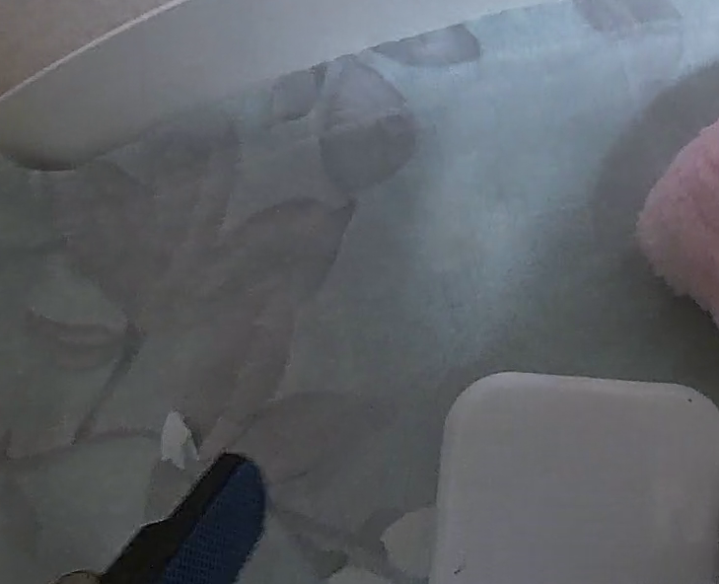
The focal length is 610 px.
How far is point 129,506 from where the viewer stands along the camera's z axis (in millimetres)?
163

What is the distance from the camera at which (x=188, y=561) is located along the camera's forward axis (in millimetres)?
85

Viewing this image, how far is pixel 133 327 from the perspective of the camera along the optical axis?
0.180m

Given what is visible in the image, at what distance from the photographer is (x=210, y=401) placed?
0.165 meters

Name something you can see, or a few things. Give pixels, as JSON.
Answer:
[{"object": "white square case", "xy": [581, 518]}]

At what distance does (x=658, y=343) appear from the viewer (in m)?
0.141

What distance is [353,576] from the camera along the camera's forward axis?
142 millimetres

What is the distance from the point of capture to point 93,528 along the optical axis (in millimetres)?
163

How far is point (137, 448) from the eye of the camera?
16.9 centimetres
